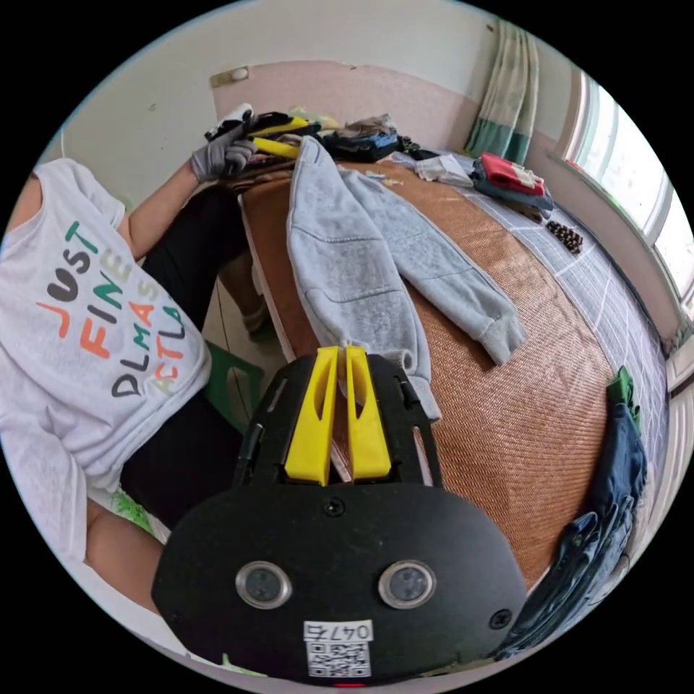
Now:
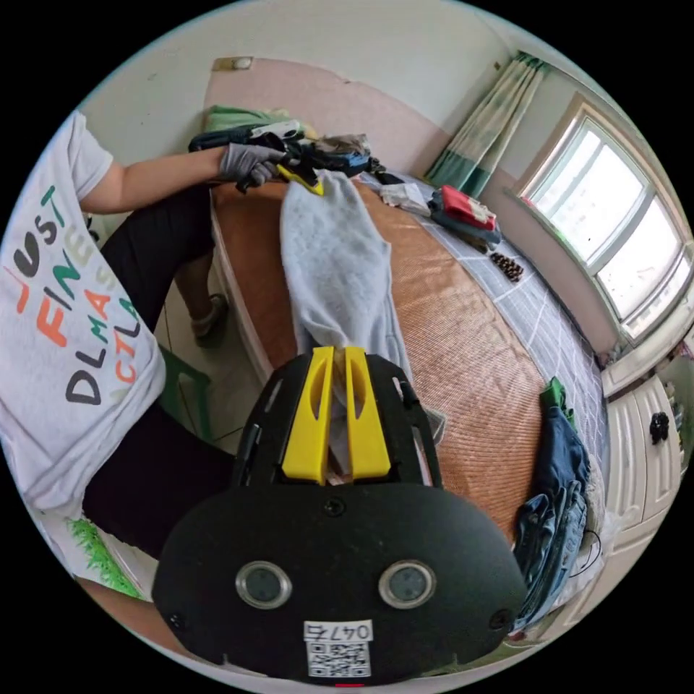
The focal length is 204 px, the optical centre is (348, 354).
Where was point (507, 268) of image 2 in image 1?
[565, 238]
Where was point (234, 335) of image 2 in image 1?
hidden
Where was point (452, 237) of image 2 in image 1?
[501, 207]
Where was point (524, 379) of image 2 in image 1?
[590, 369]
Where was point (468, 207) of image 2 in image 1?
[512, 172]
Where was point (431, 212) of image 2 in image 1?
[474, 182]
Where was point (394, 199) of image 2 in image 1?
[430, 173]
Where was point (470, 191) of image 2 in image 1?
[514, 157]
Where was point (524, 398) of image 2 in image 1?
[589, 392]
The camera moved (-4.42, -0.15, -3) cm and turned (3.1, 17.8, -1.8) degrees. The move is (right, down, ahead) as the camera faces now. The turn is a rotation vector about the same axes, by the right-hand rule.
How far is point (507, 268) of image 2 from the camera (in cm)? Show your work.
Match in image 1: (565, 238)
Lens distortion: too large to triangulate
Estimated depth ≈ 77.4 cm
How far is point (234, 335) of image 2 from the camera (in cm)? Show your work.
Match in image 1: hidden, so can't triangulate
Estimated depth ≈ 79.6 cm
